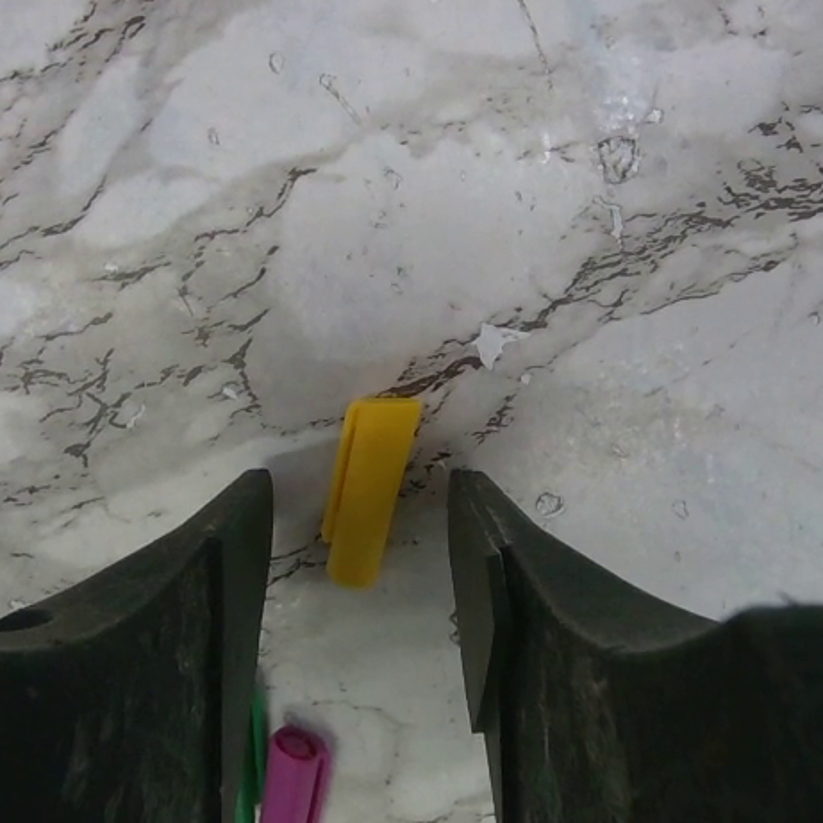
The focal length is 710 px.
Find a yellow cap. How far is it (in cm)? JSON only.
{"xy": [379, 429], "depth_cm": 14.1}
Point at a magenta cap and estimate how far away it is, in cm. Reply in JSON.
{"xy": [300, 752], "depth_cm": 15.9}
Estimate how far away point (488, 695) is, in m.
0.09
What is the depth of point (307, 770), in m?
0.16
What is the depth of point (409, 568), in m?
0.16
